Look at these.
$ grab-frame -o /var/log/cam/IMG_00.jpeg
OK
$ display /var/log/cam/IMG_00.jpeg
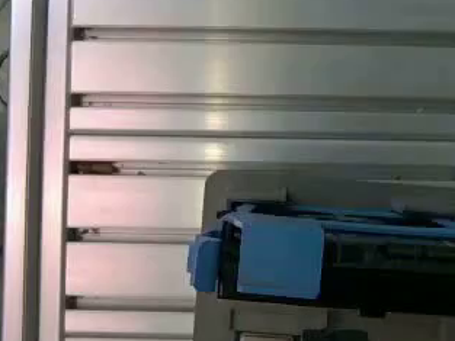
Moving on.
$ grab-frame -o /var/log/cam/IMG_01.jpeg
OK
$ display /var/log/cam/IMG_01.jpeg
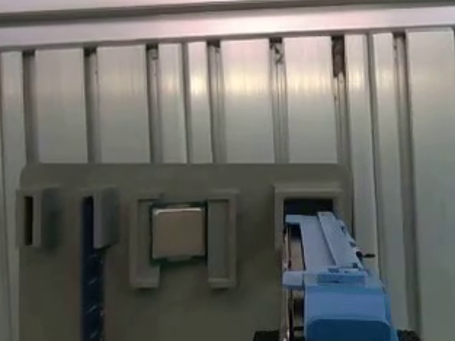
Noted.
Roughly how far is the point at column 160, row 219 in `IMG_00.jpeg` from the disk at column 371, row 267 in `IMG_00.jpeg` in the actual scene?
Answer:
18.7 cm
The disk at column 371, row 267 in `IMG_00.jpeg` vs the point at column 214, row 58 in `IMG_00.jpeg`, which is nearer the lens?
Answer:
The disk at column 371, row 267 in `IMG_00.jpeg`
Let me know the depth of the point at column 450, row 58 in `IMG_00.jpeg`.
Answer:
32.8 cm
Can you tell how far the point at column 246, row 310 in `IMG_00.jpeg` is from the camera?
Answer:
32.8 cm
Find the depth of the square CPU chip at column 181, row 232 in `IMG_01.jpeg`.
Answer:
35.9 cm
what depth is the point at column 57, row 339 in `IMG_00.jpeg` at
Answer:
35.8 cm
